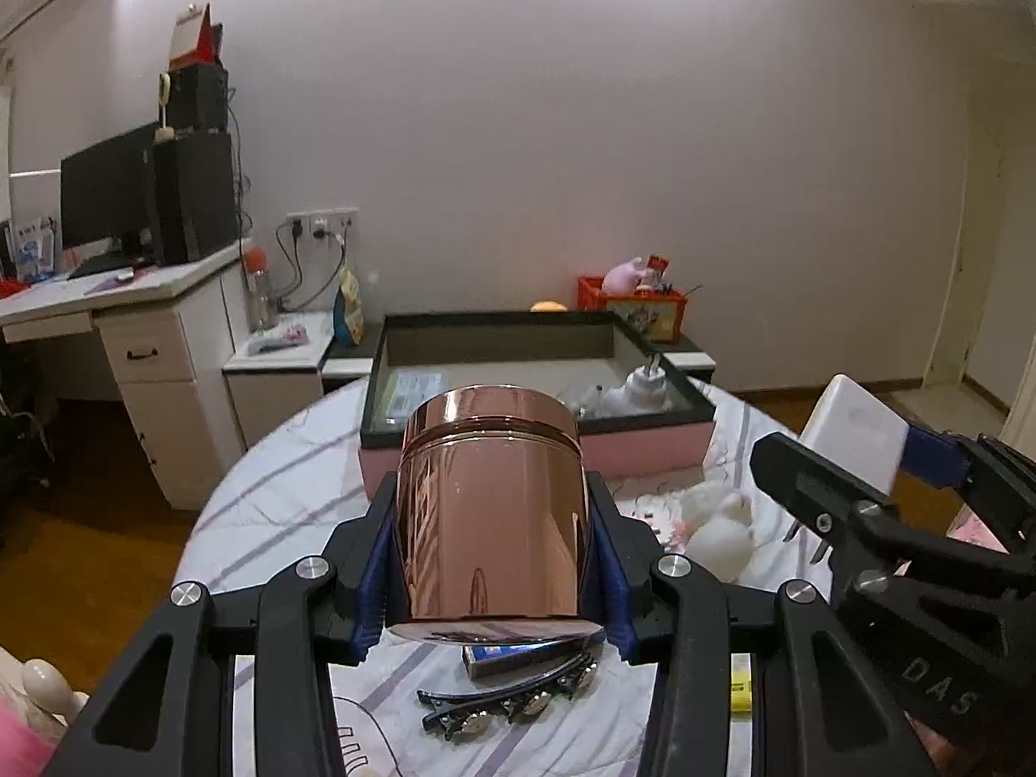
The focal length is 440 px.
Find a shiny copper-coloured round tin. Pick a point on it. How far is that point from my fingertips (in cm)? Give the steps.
Where the fingertips would meet: pixel (487, 484), depth ≈ 13.1 cm
Shiny copper-coloured round tin: pixel (491, 506), depth ≈ 7.6 cm
Forward = object depth − fingertip depth = 7.6 − 13.1 = -5.5 cm
Right of the fingertips ≈ 0.1 cm
Down from the fingertips ≈ -1.0 cm
Distance = √(forward² + right² + down²) = √((-5.5)² + 0.1² + (-1.0)²) = 5.6 cm
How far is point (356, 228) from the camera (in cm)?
131.2
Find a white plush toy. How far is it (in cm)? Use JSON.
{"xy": [714, 528], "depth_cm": 23.3}
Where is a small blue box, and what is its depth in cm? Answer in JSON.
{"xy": [498, 656], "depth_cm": 18.3}
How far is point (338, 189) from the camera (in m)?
1.25
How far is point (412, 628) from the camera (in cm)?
7.2
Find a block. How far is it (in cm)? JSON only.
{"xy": [857, 431], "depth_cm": 10.7}
